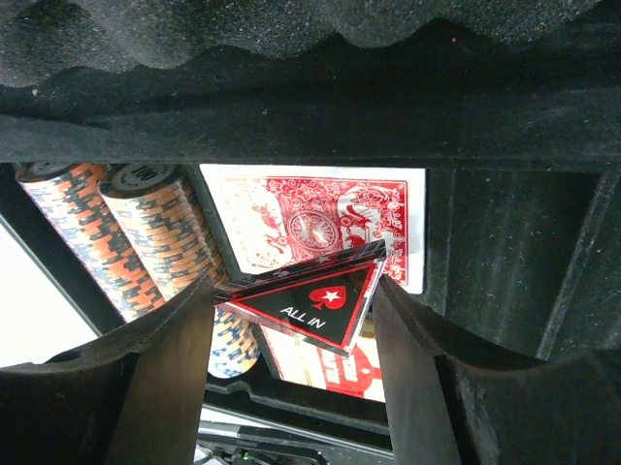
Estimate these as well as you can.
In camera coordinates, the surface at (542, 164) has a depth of 9.9 cm.
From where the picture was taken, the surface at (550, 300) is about 15.0 cm away.
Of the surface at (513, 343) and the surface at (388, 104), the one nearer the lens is the surface at (388, 104).
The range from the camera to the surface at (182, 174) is 16.4 cm.
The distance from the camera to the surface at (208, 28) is 8.2 cm.
